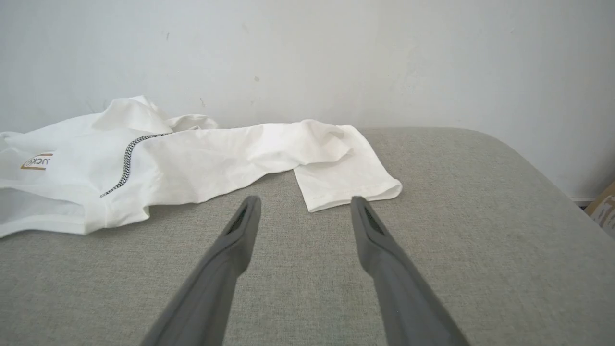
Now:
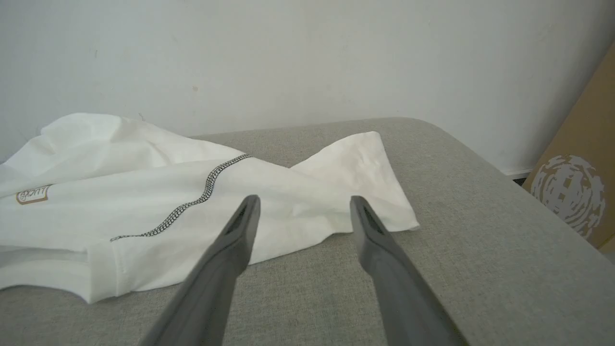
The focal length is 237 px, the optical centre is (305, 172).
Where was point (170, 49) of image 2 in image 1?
[238, 37]
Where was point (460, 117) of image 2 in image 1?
[527, 134]
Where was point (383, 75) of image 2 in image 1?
[451, 81]
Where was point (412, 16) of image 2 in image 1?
[496, 21]
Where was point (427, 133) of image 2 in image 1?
[499, 153]
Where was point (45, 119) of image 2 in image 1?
[112, 94]
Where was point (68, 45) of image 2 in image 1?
[141, 25]
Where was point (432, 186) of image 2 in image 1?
[509, 217]
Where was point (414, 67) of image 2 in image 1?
[487, 75]
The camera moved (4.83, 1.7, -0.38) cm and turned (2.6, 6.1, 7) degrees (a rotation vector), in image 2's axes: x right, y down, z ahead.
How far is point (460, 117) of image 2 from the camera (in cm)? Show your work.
Match in image 1: (527, 134)
Lens distortion: too large to triangulate
Depth by eye: about 56.1 cm
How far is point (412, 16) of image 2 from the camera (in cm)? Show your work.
Match in image 1: (496, 21)
Lens distortion: too large to triangulate
Depth by eye: about 42.2 cm
